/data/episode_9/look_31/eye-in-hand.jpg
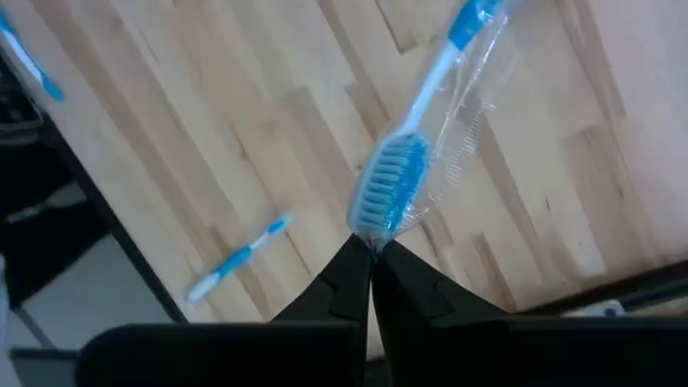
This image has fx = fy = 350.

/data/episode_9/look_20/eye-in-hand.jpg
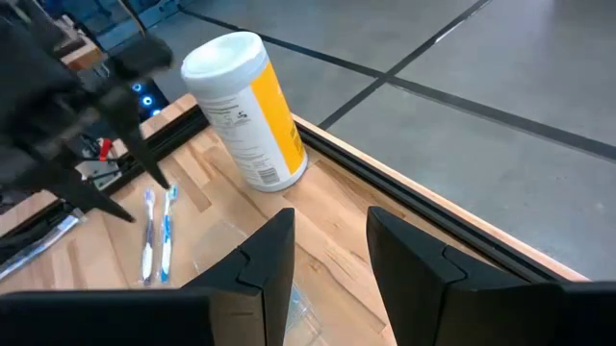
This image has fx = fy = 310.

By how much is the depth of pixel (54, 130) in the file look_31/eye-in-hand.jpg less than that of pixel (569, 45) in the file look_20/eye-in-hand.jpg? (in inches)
54.0 inches
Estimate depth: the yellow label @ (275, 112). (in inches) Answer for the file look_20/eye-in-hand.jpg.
16.0 inches
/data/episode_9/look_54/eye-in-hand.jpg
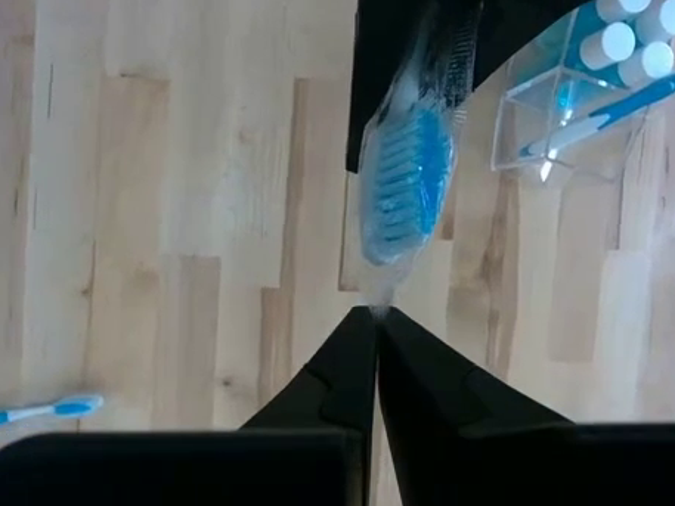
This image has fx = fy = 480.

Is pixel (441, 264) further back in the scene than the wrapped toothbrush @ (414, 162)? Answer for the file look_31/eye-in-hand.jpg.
Yes
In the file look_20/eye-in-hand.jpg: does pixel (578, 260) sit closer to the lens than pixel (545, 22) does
Yes
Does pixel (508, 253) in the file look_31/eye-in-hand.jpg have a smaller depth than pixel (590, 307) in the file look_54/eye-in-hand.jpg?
Yes
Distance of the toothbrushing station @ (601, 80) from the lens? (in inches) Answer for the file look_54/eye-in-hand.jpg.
12.0 inches
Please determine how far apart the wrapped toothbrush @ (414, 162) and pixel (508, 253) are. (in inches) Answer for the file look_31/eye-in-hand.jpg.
11.3 inches
